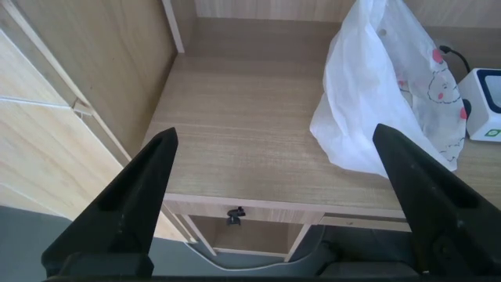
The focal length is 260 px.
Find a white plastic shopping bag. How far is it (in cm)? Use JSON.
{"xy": [390, 86], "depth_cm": 34.9}
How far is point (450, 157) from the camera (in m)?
0.365
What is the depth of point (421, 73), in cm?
48.4
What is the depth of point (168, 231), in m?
0.844
